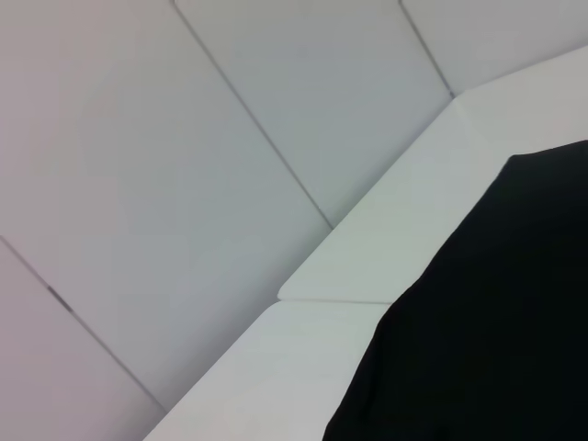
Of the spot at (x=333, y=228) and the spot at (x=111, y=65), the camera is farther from the spot at (x=333, y=228).
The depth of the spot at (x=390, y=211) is 85.8 cm.
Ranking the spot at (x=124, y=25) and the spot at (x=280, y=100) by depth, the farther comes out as the spot at (x=280, y=100).
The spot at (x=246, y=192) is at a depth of 90.5 cm.
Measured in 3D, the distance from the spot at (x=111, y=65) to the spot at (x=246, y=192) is 27.3 cm.
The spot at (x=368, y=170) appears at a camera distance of 103.3 cm.
